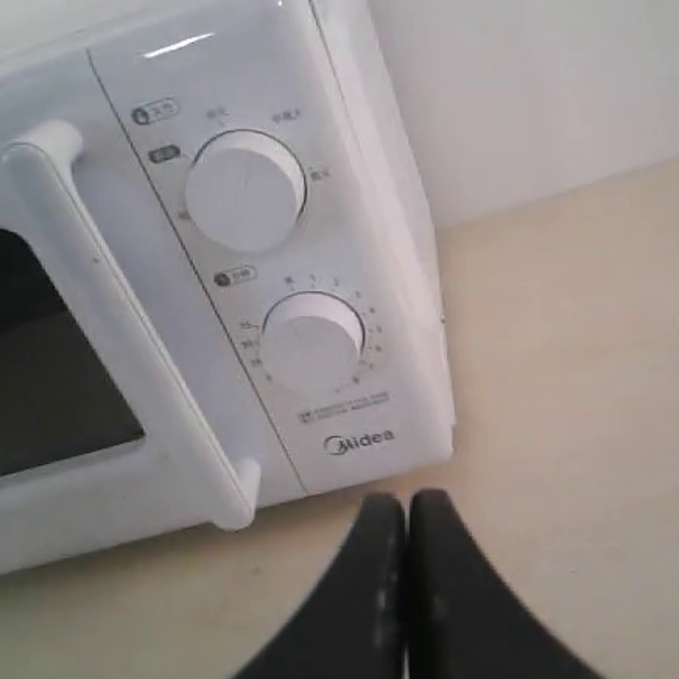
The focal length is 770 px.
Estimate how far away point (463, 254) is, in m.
0.635
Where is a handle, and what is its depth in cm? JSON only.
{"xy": [75, 256], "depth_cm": 29.3}
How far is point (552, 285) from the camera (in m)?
0.550
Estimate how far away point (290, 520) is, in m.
0.422
